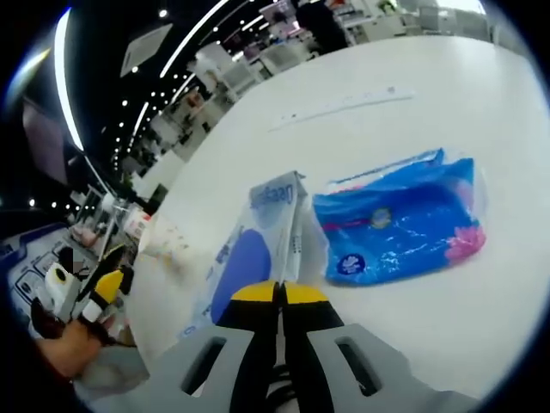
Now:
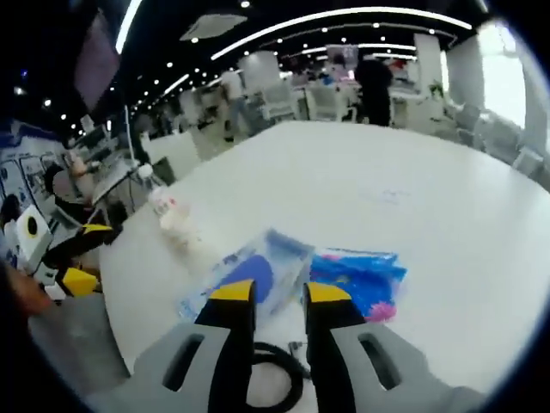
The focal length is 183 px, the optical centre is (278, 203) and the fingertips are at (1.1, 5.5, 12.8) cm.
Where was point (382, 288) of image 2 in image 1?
[448, 204]
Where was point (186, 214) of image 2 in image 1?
[155, 220]
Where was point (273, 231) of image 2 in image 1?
[254, 189]
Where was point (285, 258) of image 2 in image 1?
[274, 214]
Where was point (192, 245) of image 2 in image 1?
[179, 256]
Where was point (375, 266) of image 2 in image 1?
[422, 174]
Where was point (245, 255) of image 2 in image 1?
[234, 239]
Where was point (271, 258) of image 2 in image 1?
[261, 226]
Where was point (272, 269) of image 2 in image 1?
[266, 240]
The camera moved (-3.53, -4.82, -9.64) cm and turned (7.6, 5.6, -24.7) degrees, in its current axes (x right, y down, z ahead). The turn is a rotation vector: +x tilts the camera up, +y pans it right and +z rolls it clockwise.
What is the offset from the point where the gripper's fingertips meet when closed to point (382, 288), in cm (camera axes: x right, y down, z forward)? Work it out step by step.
Match in image 1: (448, 204)
Lens distortion: too large to triangulate
Depth: about 19.2 cm
Right of the camera: about 13.7 cm
Down from the camera: about 11.2 cm
From the fingertips = (right, down, depth) - fingertips = (13.7, 11.2, 19.2) - (1.1, 5.5, 12.8) = (12.6, 5.7, 6.4) cm
Between the fingers? no
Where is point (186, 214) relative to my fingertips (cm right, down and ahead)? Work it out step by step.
Match in image 1: (155, 220)
Lens distortion: too large to triangulate
Depth: about 30.5 cm
Right of the camera: about -17.1 cm
Down from the camera: about 2.1 cm
From the fingertips = (right, down, depth) - fingertips = (-17.1, 2.1, 30.5) - (1.1, 5.5, 12.8) = (-18.2, -3.4, 17.7) cm
Between the fingers? no
